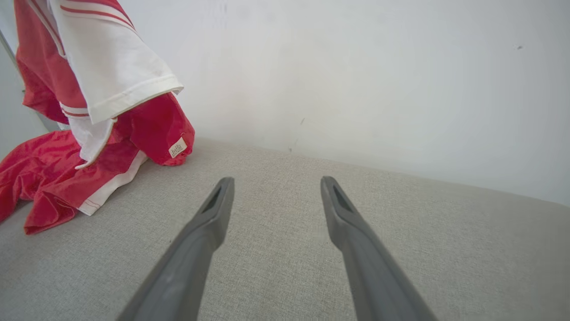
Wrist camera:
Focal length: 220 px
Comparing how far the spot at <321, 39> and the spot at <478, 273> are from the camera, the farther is the spot at <321, 39>.
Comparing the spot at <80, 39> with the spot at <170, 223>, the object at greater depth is the spot at <170, 223>.
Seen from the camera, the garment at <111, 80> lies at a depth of 22.6 centimetres.
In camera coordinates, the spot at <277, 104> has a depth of 54.2 centimetres.
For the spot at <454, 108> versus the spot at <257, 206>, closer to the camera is the spot at <257, 206>.
